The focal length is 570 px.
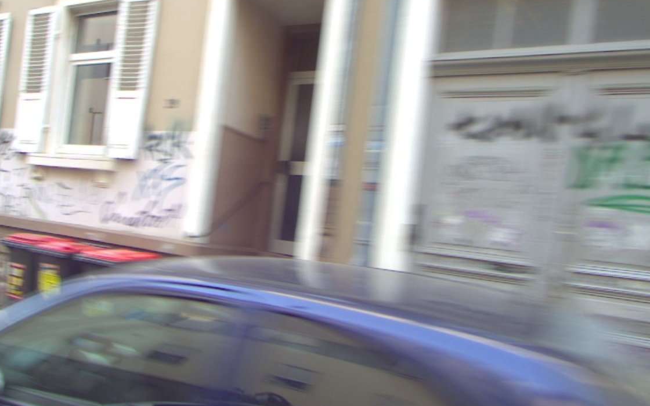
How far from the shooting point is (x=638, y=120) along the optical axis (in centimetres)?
461

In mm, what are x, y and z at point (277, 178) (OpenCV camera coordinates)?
(-606, -289, 7104)

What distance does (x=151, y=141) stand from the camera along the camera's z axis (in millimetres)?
6246

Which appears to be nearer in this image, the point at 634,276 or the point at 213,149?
the point at 634,276

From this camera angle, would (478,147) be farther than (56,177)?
No

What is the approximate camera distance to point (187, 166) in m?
6.01

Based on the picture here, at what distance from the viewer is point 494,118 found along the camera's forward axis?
5.02m

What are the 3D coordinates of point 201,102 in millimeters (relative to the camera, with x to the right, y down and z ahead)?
(-1315, -1018, 6019)

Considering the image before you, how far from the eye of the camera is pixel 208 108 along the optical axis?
235 inches

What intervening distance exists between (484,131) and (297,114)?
320cm

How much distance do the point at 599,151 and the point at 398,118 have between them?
1507mm

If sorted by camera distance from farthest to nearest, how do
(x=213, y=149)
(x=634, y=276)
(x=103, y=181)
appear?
1. (x=103, y=181)
2. (x=213, y=149)
3. (x=634, y=276)

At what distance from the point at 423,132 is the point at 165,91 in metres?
2.88

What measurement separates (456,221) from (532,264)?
67 centimetres

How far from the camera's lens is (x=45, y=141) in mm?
6995

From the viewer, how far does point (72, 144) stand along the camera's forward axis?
732cm

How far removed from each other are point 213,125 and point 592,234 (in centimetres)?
356

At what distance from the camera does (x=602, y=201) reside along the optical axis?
4.62 meters

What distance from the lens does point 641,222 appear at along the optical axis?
14.8ft

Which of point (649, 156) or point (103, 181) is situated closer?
point (649, 156)

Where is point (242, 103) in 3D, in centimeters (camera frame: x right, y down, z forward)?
(-94, -107, 645)

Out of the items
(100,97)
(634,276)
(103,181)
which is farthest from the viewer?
(100,97)

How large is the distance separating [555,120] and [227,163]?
318 cm
